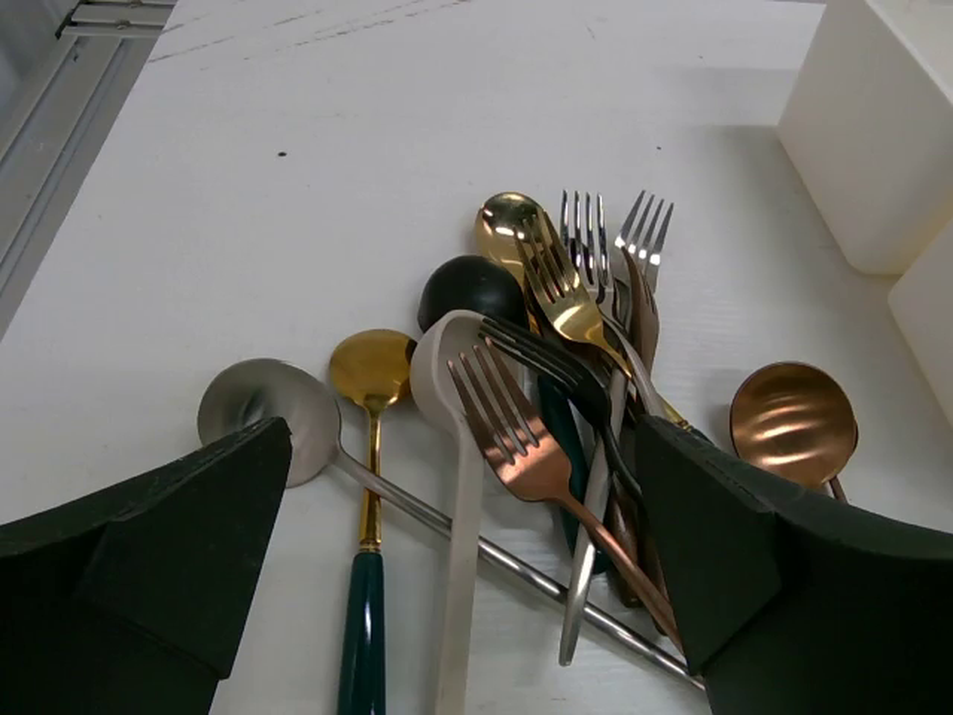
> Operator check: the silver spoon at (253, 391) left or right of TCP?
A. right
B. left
B
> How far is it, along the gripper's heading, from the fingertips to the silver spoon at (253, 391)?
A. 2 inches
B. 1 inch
A
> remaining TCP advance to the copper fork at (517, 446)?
1 inch
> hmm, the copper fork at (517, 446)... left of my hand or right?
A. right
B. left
A
